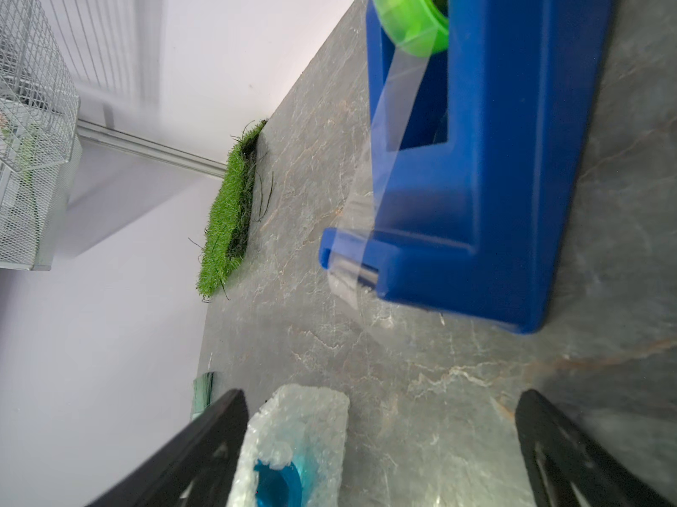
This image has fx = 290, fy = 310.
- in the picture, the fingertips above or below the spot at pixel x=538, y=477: above
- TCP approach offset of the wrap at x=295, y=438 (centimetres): 3.6
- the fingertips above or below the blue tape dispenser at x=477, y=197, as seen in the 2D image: below
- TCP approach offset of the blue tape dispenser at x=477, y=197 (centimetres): 0.7
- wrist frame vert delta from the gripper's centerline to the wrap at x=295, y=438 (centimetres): down by 7.4
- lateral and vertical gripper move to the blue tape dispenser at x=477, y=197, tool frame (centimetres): right by 2.4 / up by 6.7
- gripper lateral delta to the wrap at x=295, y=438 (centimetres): left by 4.7
